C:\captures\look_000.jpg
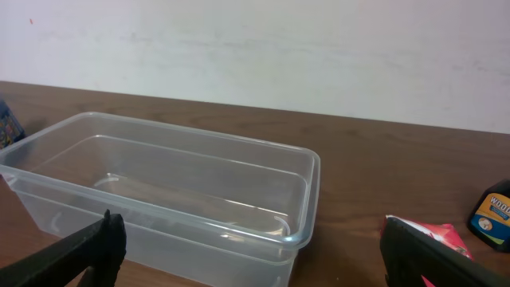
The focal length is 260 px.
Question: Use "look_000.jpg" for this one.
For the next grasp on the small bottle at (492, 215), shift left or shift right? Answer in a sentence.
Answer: To center on the small bottle at (492, 215), the arm must translate right.

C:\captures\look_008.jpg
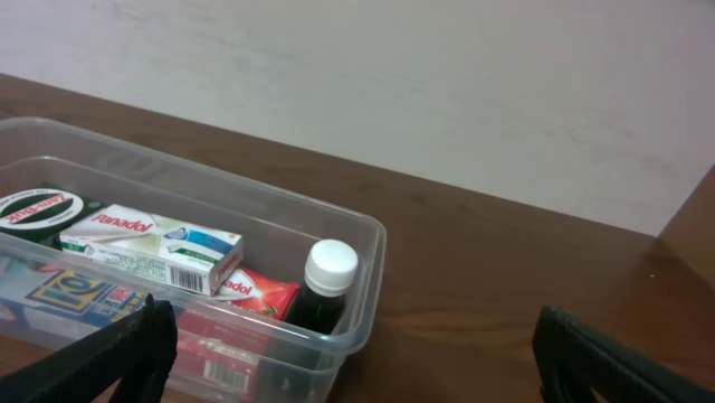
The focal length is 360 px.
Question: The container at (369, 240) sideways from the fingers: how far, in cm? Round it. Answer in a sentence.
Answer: I need to move sideways to line up with the container at (369, 240), and the move is 1 cm right.

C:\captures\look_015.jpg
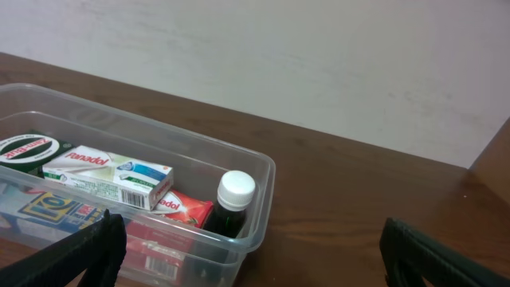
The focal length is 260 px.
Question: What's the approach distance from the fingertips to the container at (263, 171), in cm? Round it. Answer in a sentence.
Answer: In the pointing direction, the distance still to close between the jaws and the container at (263, 171) is 17 cm.

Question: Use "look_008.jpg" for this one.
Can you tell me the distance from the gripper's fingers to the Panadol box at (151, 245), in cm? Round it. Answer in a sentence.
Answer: Distance from the claw tips to the Panadol box at (151, 245) is estimated at 22 cm.

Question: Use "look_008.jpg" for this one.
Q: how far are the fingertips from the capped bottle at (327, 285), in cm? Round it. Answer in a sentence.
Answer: The Euclidean distance from the gripper fingertips to the capped bottle at (327, 285) is 13 cm.

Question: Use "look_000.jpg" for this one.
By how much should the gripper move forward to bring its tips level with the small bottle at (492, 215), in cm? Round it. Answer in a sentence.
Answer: The forward offset of the small bottle at (492, 215) from the gripper's fingertips along the gripper's axis is 16 cm.

